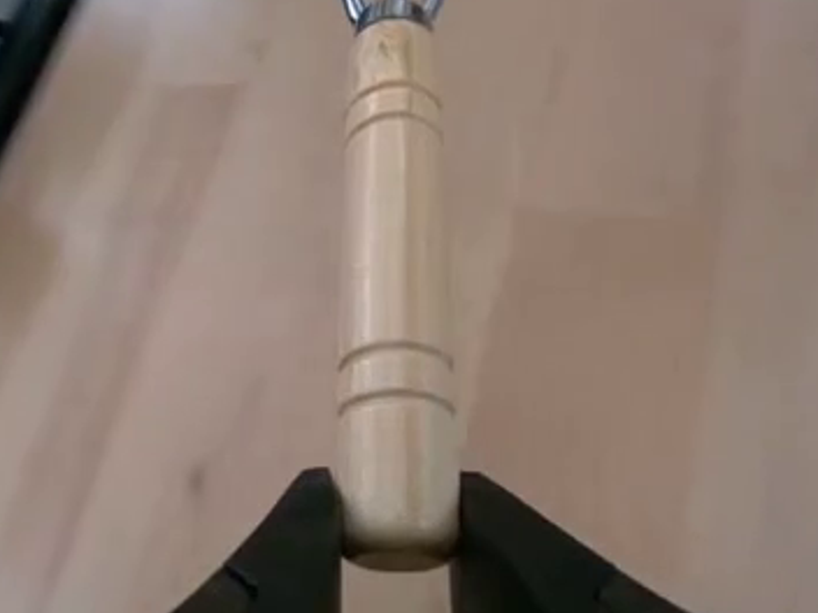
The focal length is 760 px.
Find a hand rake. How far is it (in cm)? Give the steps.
Pixel: (396, 270)
Opposite edges: (343, 267), (450, 268)
Apparent size = √((450 - 343)² + (268 - 267)²) = 107 px
Physical size ≈ 1.6 cm
Distance from the camera = focal length × physical size / apparent size = 760 × 1.6 / 107 = 11.4 cm
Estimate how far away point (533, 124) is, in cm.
19.7
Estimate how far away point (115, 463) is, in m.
0.199
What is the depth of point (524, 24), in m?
0.212
